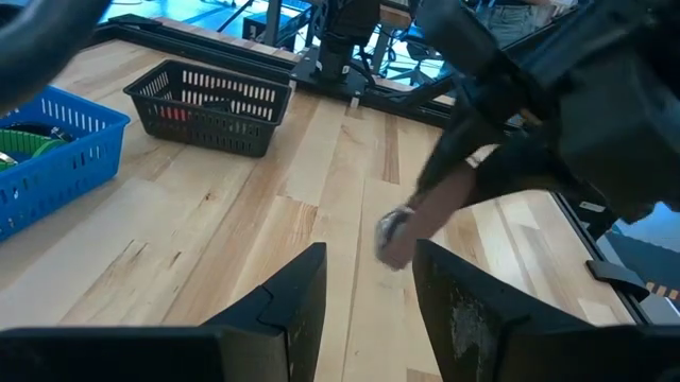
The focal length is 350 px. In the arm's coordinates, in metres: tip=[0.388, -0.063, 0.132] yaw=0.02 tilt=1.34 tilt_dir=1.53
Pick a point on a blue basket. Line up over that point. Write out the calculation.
Blue basket: at (53, 178)
Spot straight below the gripper: below the image
Error right in the image ≈ -0.199 m
Error up in the image ≈ 0.129 m
Image right, in the arm's axes = (cos(yaw), sin(yaw)) = (cos(0.02), sin(0.02)) = (1.000, 0.020)
Image up, in the arm's axes = (-sin(yaw), cos(yaw)) = (-0.020, 1.000)
Move = error right × image right + error up × image up = -0.199 × (1.000, 0.020) + 0.129 × (-0.020, 1.000) = (-0.202, 0.125) m
Target = tip + move = (0.388, -0.063) + (-0.202, 0.125) = (0.186, 0.062) m
Distance to move = √((-0.202)² + 0.125²) = 0.238 m
Lined up before the move (within 0.02 m)? 0.238 ≥ 0.02, so no
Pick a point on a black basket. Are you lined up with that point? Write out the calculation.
Black basket: at (220, 117)
Spot straight below the gripper: below the image
Error right in the image ≈ -0.117 m
Error up in the image ≈ 0.249 m
Image right, in the arm's axes = (cos(yaw), sin(yaw)) = (cos(0.02), sin(0.02)) = (1.000, 0.020)
Image up, in the arm's axes = (-sin(yaw), cos(yaw)) = (-0.020, 1.000)
Move = error right × image right + error up × image up = -0.117 × (1.000, 0.020) + 0.249 × (-0.020, 1.000) = (-0.122, 0.247) m
Target = tip + move = (0.388, -0.063) + (-0.122, 0.247) = (0.266, 0.184) m
Distance to move = √((-0.122)² + 0.247²) = 0.275 m
Lined up (within 0.02 m)? 0.275 ≥ 0.02, so no
